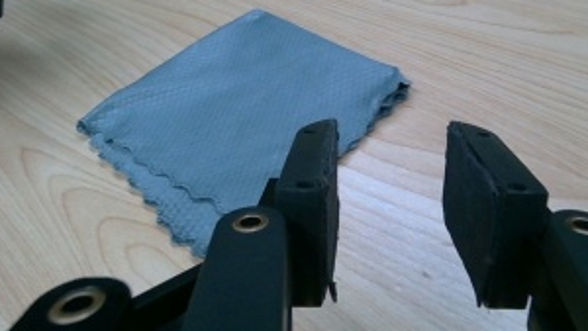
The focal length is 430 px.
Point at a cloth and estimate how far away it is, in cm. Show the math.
Pixel: (195, 128)
Endpoints: (138, 188), (337, 45)
Size in the image = √((337 − 138)² + (188 − 45)²) = 245 px
Physical size ≈ 12.4 cm
Distance from the camera = focal length × physical size / size in the image = 430 × 12.4 / 245 = 21.8 cm
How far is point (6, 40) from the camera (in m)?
0.29
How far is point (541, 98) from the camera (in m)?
0.21
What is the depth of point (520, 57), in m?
0.23
